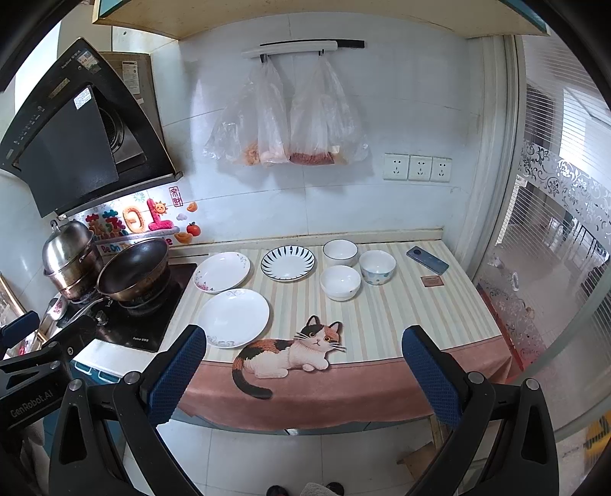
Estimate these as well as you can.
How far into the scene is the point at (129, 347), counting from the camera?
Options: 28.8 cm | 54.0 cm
54.0 cm

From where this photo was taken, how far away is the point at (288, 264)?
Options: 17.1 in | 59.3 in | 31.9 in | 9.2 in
31.9 in

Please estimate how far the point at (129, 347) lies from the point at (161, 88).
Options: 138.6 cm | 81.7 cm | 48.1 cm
81.7 cm

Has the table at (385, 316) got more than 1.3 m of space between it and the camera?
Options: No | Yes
No

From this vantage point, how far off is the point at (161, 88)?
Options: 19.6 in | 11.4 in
19.6 in

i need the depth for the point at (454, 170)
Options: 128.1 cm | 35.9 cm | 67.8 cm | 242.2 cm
67.8 cm

